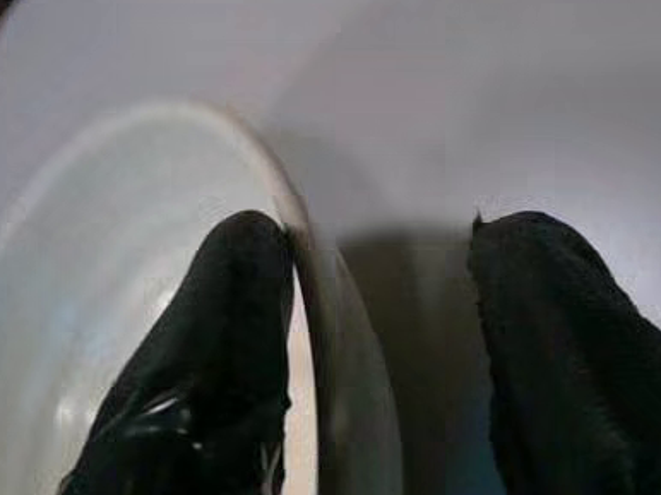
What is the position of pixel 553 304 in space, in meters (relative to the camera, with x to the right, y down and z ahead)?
(0.025, 0.006, 0.077)

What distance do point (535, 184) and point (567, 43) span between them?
3.2 cm

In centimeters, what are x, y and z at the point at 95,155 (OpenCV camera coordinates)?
(-5.8, -2.3, 17.1)

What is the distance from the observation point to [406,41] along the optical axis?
0.182 metres

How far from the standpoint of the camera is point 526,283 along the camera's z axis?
84 mm

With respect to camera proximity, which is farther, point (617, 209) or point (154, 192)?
point (154, 192)

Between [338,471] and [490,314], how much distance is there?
2.7 cm

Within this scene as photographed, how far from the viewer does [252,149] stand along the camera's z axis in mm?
120

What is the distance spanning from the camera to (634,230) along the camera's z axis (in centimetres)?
12.5

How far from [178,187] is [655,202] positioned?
0.108m

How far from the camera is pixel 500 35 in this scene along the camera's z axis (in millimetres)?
159

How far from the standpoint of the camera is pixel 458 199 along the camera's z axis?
15.6cm

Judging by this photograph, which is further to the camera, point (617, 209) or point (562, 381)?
point (617, 209)

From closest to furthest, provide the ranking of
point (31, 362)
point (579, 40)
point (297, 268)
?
point (297, 268) → point (579, 40) → point (31, 362)

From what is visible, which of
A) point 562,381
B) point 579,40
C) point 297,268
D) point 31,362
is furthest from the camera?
point 31,362

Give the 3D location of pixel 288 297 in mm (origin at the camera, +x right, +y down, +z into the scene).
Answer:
(-5, 6, 87)

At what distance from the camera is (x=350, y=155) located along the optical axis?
18.6 cm

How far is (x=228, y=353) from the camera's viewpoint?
71mm

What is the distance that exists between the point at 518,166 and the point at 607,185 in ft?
0.069

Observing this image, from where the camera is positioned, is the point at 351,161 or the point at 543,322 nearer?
the point at 543,322

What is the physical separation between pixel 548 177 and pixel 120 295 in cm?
11.8

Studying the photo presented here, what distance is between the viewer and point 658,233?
12.1cm
